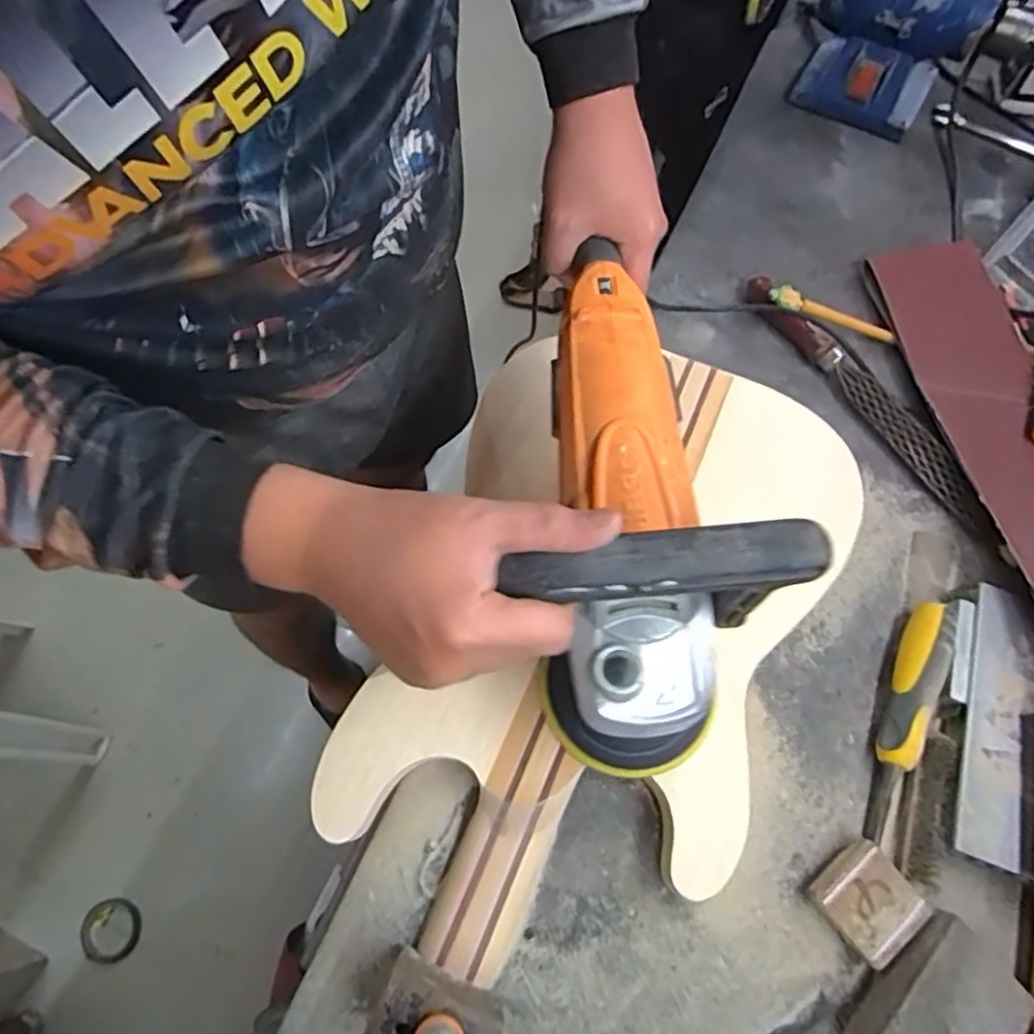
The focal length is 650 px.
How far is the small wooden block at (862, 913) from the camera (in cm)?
43.0
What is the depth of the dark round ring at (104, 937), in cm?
108.1
